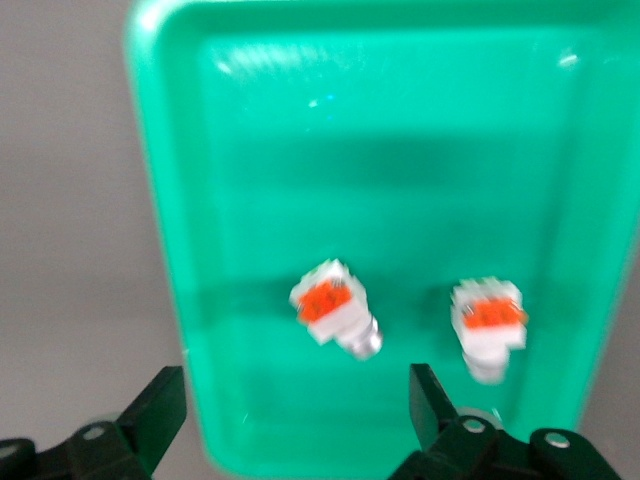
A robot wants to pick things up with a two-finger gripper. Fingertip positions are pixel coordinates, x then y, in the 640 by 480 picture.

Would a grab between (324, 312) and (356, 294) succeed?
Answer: No

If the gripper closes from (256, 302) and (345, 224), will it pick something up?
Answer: No

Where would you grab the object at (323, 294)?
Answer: [[297, 336], [388, 264]]

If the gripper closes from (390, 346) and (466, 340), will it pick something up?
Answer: No

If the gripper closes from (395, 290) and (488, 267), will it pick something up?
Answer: No

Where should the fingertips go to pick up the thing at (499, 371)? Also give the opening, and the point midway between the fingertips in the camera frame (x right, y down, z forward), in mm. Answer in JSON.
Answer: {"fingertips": [[418, 318], [540, 317]], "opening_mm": 81, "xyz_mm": [105, 50, 260]}

